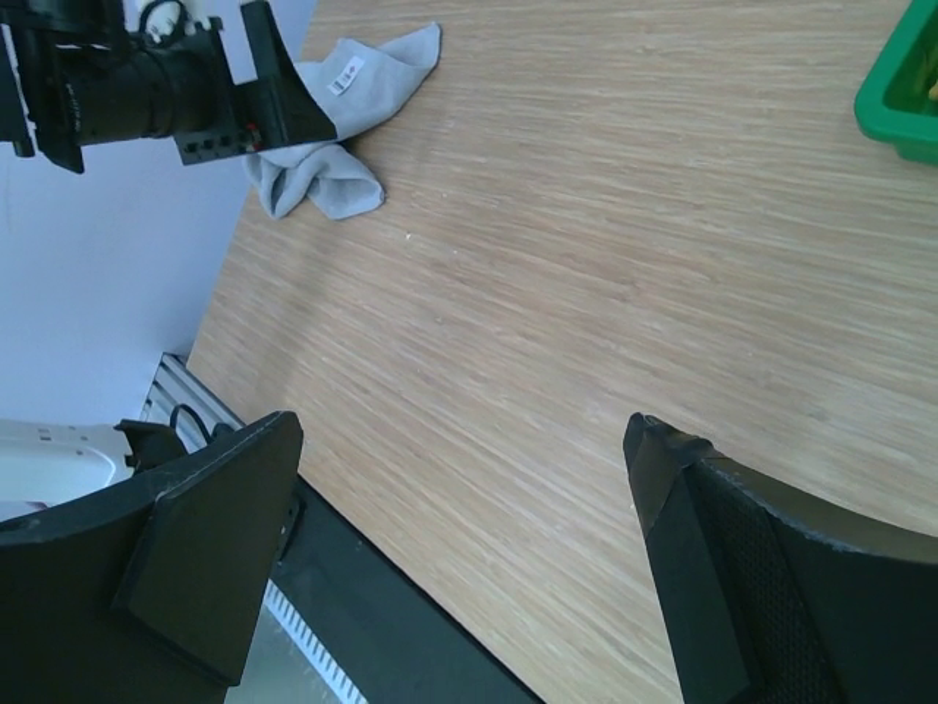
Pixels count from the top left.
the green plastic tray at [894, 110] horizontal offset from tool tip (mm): right: 209
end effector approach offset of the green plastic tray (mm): 187
